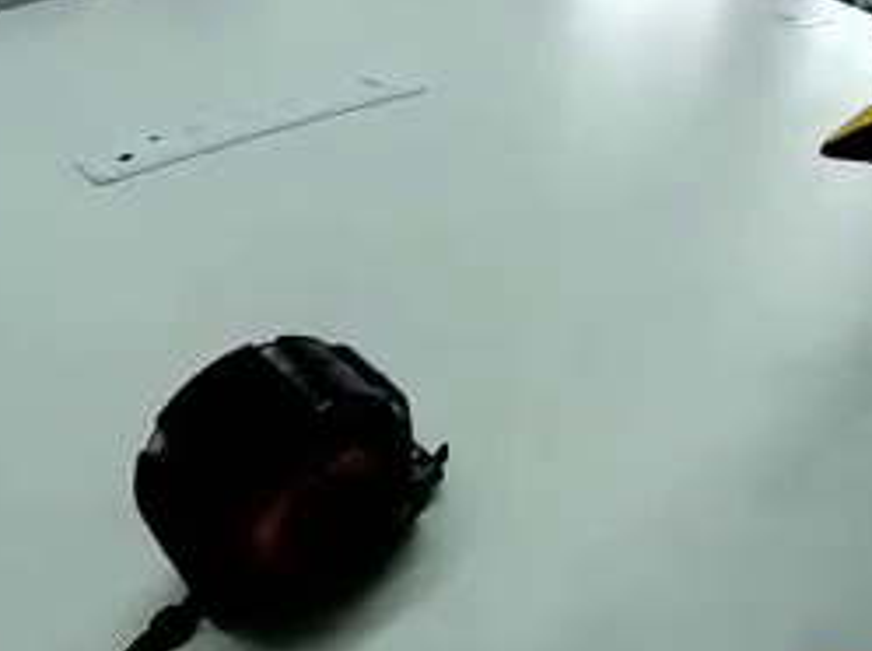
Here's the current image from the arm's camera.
From the image, the width of the tape measure is estimated at 9 cm.
The tape measure is at a depth of 21 cm.
